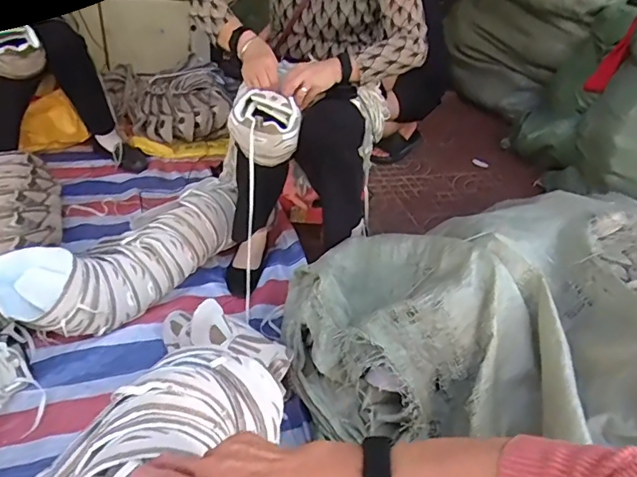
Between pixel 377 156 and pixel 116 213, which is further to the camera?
pixel 377 156

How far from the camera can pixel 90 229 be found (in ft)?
4.279

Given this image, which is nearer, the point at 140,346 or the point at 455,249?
the point at 455,249

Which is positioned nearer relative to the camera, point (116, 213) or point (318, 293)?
point (318, 293)

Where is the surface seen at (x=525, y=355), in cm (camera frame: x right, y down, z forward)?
(36.9, 21.0, 85.7)

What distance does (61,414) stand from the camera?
0.927 meters

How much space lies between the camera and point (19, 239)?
110.0 centimetres

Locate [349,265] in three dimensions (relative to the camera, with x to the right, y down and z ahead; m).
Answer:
(0.069, 0.058, 1.046)

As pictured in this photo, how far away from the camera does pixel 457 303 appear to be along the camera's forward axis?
0.845m

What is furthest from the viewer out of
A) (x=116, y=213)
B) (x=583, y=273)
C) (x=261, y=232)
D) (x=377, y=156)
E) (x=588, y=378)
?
(x=377, y=156)

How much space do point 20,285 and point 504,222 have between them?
1.058 m

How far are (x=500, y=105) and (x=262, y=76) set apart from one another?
1466 mm

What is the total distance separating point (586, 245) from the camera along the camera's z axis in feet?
3.389

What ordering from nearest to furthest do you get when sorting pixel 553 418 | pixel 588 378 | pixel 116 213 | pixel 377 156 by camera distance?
pixel 553 418 < pixel 588 378 < pixel 116 213 < pixel 377 156

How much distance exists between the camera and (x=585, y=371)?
84.3cm

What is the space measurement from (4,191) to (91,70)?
1.486 feet

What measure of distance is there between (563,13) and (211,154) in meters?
1.298

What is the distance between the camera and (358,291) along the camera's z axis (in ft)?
3.284

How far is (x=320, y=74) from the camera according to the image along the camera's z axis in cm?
98.4

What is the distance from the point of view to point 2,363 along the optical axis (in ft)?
2.870

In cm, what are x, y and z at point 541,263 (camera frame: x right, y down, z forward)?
(47.4, 5.2, 102.1)

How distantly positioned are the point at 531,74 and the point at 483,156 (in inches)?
14.59

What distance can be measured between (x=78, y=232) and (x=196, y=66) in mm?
843
